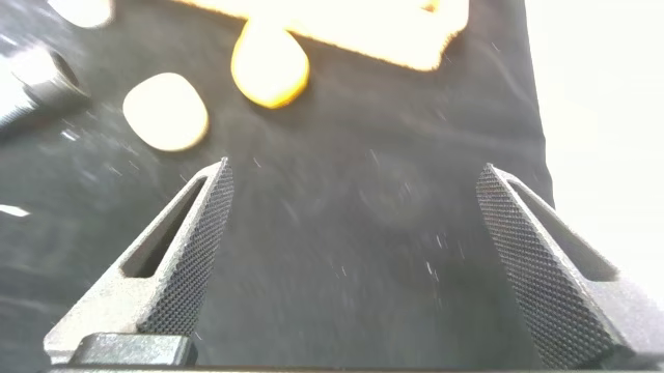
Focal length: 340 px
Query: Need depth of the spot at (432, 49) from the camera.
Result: 37.8 centimeters.
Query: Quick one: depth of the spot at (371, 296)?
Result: 29.3 centimeters.
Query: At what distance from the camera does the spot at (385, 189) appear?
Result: 33.4 centimeters.
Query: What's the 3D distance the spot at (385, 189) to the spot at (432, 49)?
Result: 17.4 centimeters.
